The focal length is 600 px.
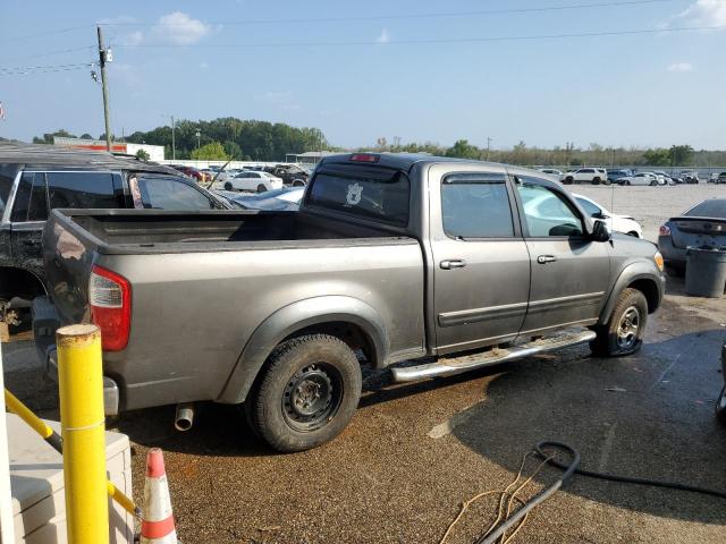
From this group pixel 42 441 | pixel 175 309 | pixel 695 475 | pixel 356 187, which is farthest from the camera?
pixel 356 187

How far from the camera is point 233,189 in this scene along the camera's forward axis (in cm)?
4031

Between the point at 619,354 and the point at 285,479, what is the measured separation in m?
3.98

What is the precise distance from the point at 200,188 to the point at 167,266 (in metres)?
4.13

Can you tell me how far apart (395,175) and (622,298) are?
9.07ft

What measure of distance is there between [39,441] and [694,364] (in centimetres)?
587

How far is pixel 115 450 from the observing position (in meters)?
2.40

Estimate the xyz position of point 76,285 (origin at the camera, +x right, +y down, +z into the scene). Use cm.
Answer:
(-159, 7, 332)

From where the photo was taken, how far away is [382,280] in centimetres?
389

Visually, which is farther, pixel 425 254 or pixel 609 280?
pixel 609 280

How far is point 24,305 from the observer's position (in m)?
6.29

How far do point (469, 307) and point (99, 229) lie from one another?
2802 millimetres

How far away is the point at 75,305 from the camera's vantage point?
3.38m

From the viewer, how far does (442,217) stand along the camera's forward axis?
14.1 feet

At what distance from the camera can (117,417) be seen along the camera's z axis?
4.27m

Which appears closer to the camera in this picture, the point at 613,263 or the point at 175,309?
the point at 175,309

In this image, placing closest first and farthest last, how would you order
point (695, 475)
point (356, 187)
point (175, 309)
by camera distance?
1. point (175, 309)
2. point (695, 475)
3. point (356, 187)

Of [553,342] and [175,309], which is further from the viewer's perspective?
[553,342]

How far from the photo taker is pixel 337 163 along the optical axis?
17.1 feet

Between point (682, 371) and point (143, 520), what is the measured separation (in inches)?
207

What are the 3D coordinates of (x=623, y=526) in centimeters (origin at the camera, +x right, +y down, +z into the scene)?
(140, 136, 320)

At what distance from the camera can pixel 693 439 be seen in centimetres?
429

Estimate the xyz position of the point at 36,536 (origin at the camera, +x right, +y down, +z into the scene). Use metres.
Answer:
(-1.16, 0.94, 2.12)
